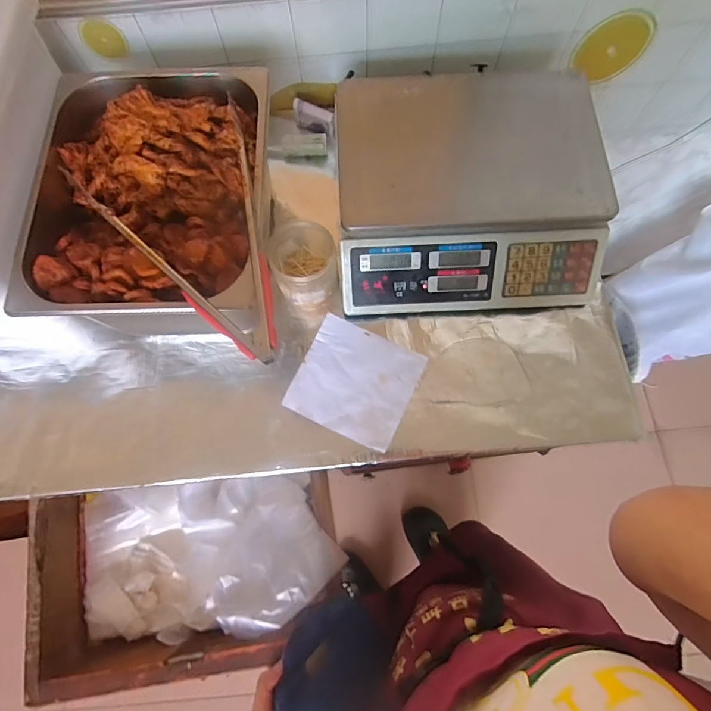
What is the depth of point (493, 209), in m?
0.512
